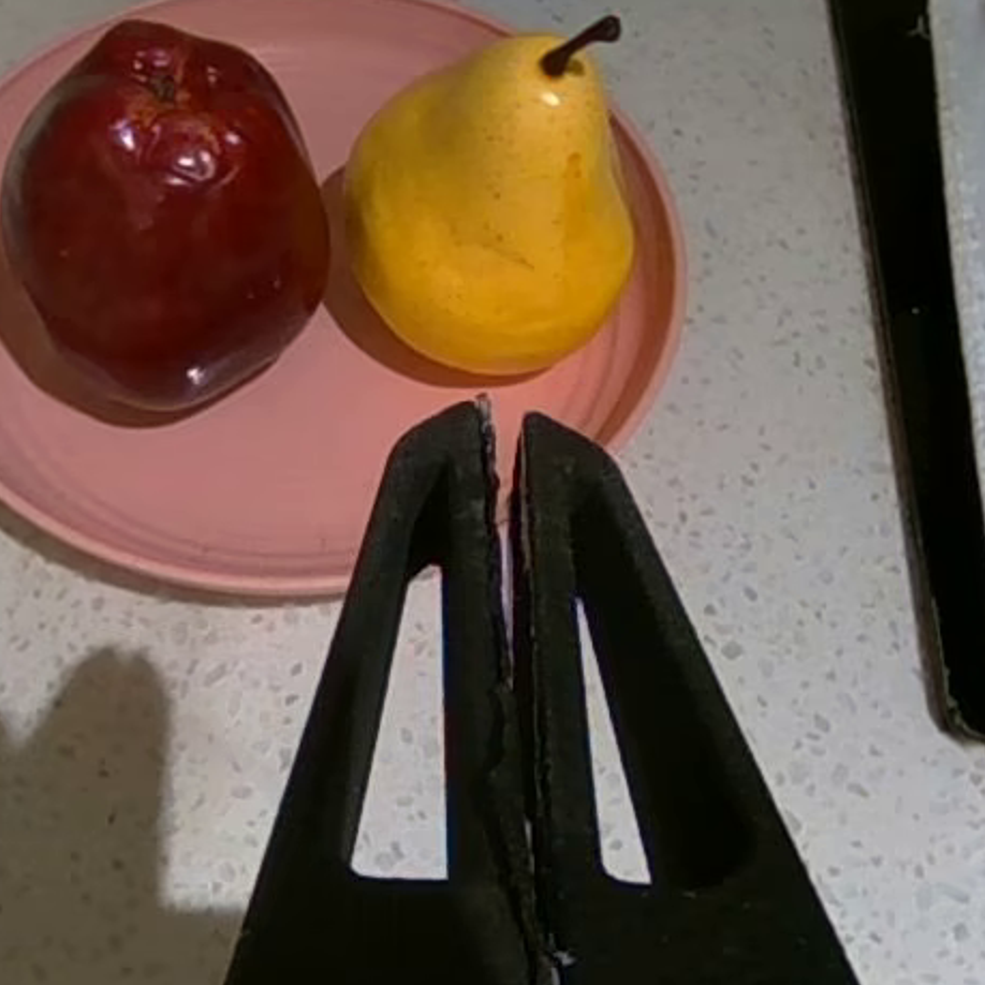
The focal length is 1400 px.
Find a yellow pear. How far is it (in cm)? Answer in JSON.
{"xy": [483, 168], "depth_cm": 30.3}
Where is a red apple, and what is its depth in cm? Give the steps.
Pixel: (159, 179)
Opposite edges: (80, 62), (254, 373)
Size in the image = sqrt((254 - 80)**2 + (373 - 62)**2) = 356 px
Real size ~ 7.8 cm
Distance from the camera = focal length * real size / size in the image = 1400 * 7.8 / 356 = 30.7 cm
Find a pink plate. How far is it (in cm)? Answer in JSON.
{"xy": [217, 501], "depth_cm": 34.3}
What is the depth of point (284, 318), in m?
0.323
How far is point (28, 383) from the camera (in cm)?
35.4
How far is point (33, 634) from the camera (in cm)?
33.1
